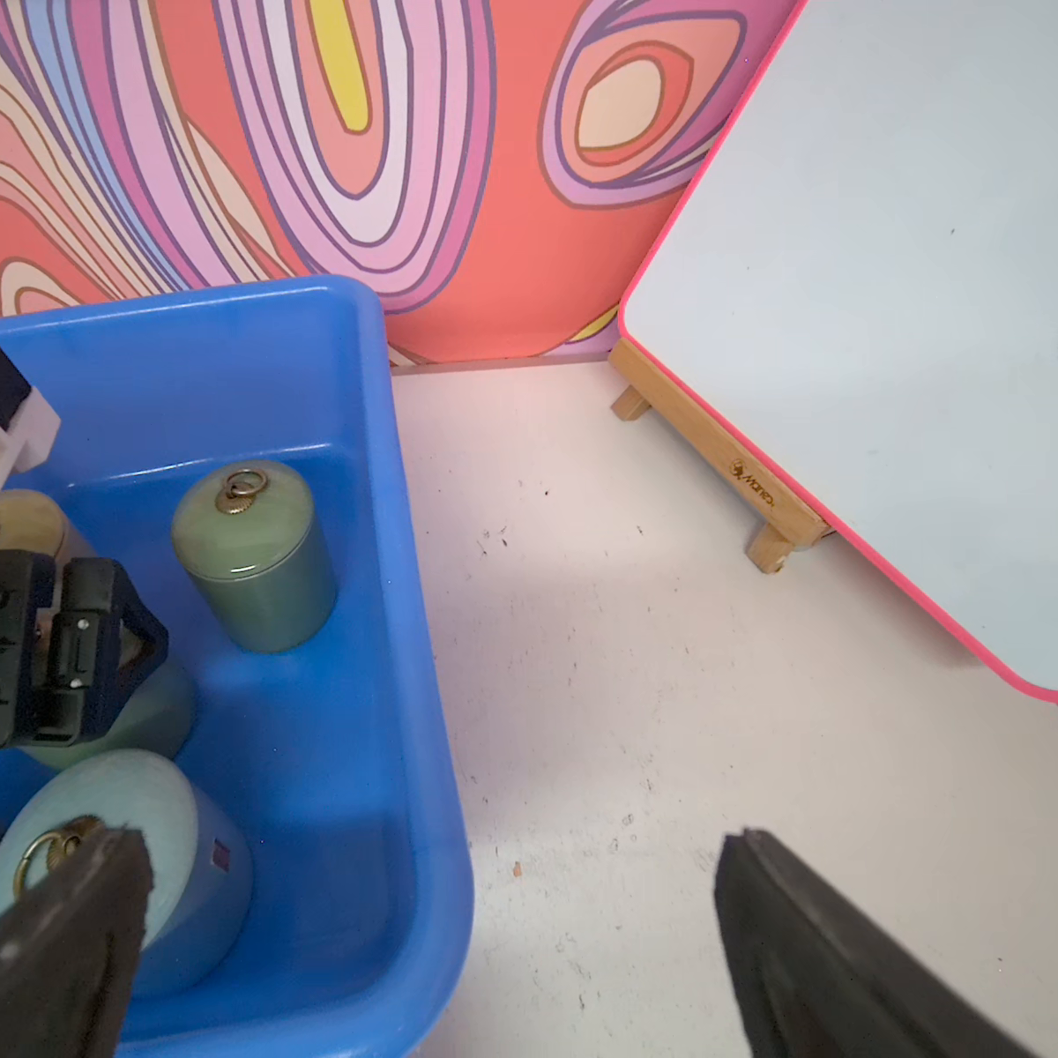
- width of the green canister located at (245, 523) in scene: 72 mm
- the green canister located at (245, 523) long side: 110 mm
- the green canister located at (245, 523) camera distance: 324 mm
